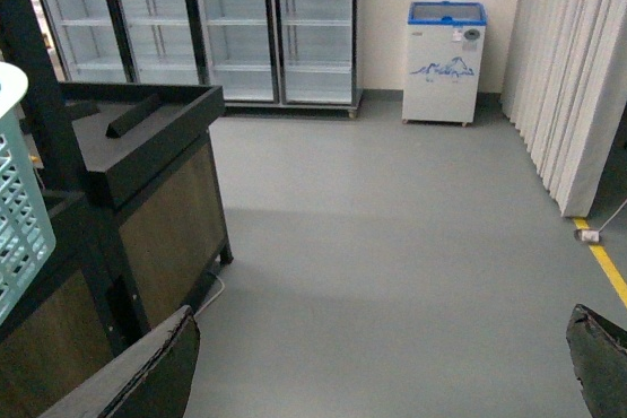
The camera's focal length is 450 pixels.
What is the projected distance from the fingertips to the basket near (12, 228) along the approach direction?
23.8 centimetres.

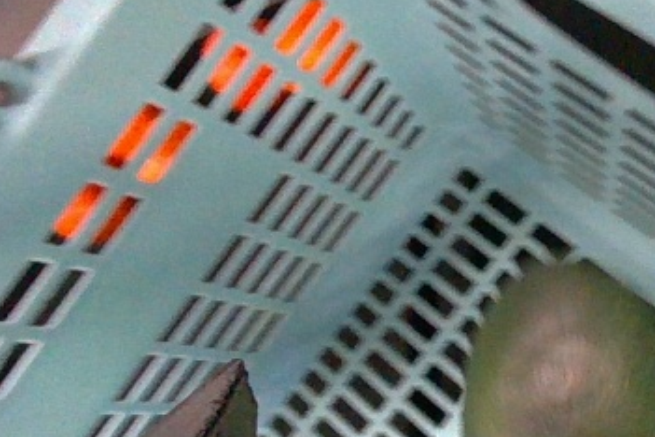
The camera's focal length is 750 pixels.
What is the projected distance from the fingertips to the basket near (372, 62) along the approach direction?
21.2 centimetres.

